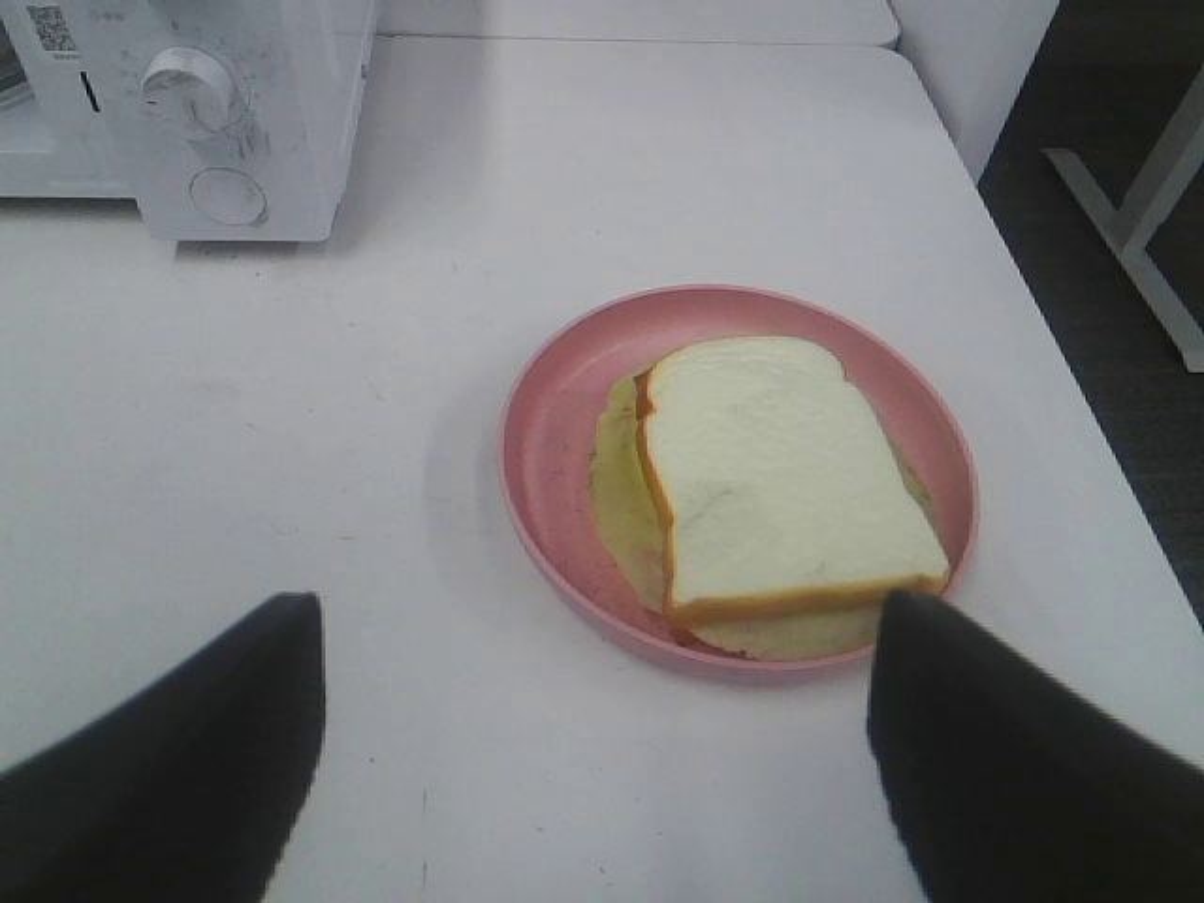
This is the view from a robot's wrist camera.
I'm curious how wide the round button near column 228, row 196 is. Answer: approx. 36 millimetres
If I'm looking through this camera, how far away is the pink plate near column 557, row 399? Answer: approx. 451 millimetres
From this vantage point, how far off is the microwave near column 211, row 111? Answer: approx. 425 millimetres
